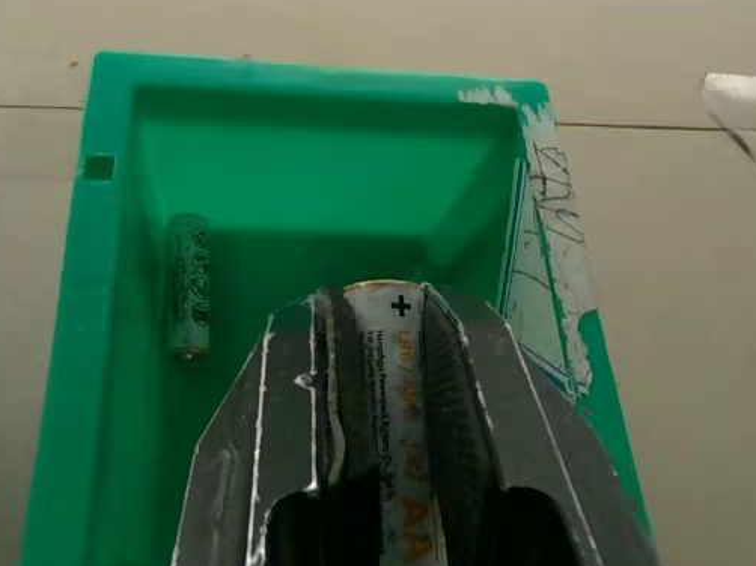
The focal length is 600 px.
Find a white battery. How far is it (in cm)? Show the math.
Pixel: (187, 228)
Edge pixels: (188, 214), (188, 357)
Size in the image = 357 − 214 = 143 px
Actual size ≈ 4.1 cm
Distance = focal length × actual size ÷ size in the image = 600 × 4.1 ÷ 143 = 17.2 cm
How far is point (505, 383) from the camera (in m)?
0.066
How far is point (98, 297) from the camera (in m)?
0.114
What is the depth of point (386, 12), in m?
0.259
